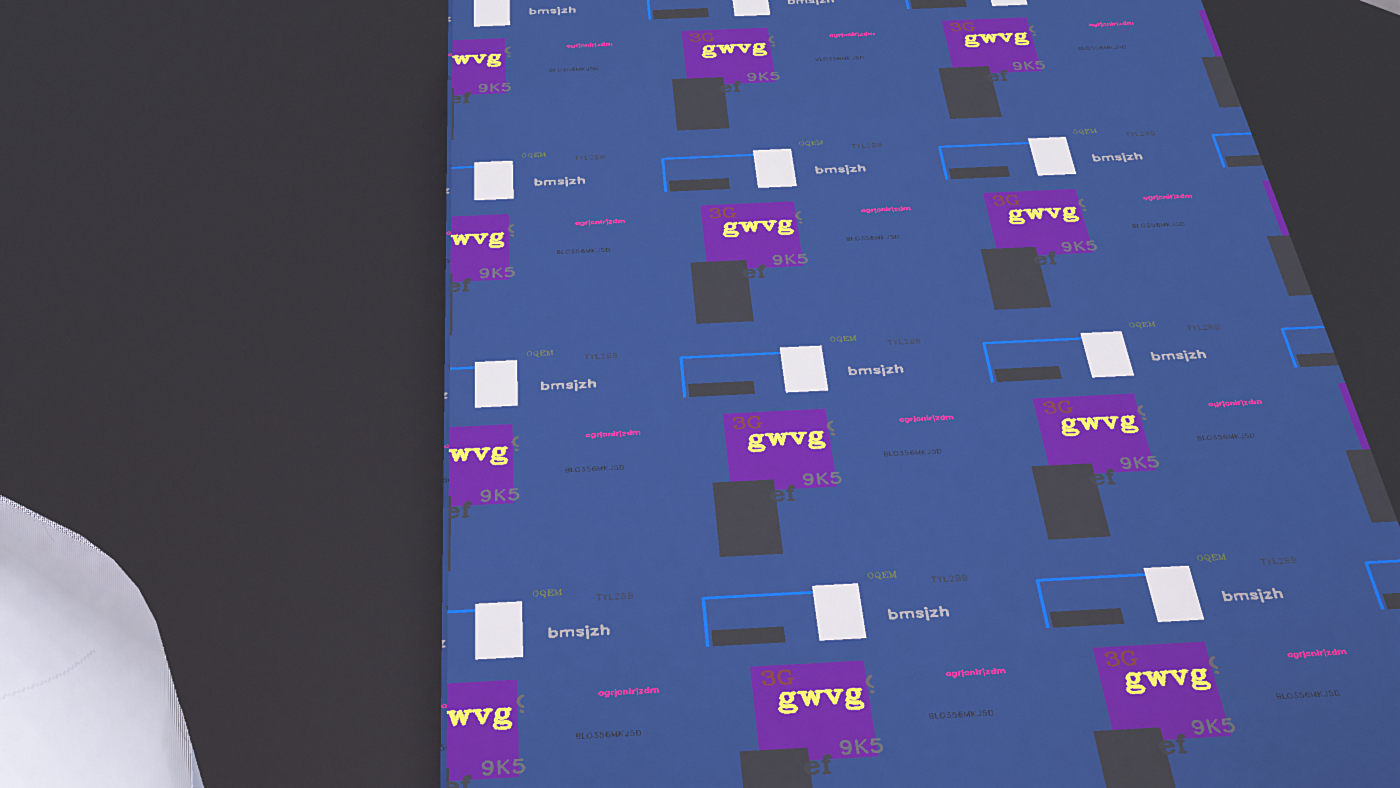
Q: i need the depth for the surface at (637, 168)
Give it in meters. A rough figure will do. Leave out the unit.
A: 0.44
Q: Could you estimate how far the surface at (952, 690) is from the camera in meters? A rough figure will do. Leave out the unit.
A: 0.35
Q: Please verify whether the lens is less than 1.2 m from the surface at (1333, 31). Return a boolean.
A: true
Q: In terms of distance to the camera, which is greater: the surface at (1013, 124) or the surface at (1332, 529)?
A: surface at (1013, 124)
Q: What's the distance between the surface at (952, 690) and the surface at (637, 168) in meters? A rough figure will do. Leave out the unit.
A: 0.14
